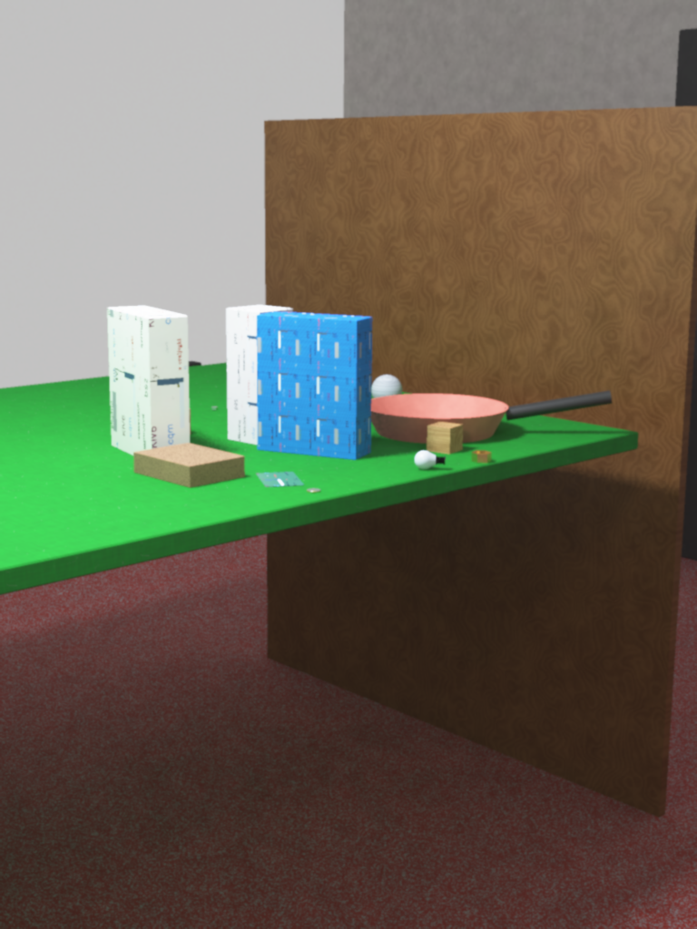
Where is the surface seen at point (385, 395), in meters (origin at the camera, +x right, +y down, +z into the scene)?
(0.067, -0.126, 2.441)

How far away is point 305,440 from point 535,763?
1.000m

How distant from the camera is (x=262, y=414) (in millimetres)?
2056

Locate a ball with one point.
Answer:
(386, 386)

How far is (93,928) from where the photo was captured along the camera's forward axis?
2095mm

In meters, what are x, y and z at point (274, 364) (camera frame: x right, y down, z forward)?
(-0.112, -0.152, 2.031)

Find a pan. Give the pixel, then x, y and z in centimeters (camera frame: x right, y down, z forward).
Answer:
(459,409), at (19.1, -9.4, 230.9)

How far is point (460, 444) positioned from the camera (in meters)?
2.078

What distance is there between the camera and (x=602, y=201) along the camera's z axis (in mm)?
2369

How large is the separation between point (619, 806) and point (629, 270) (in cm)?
99.3

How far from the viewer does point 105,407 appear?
242.9 cm

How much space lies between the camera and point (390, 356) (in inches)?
110.57

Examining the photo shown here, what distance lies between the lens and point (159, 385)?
194.4 centimetres

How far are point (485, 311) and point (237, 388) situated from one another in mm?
678

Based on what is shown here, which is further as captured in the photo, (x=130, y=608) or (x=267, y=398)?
(x=130, y=608)

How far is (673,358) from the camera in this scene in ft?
7.570

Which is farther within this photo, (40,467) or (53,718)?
(53,718)

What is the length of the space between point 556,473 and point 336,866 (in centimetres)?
82.3
